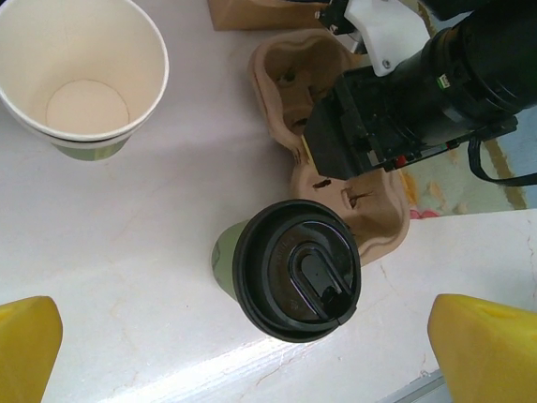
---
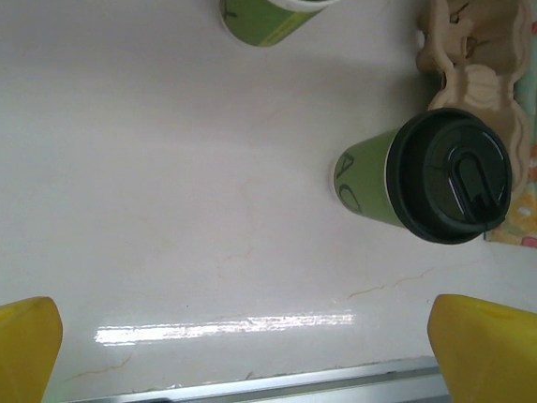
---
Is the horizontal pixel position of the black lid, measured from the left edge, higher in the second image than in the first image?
yes
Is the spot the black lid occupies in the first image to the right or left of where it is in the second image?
left
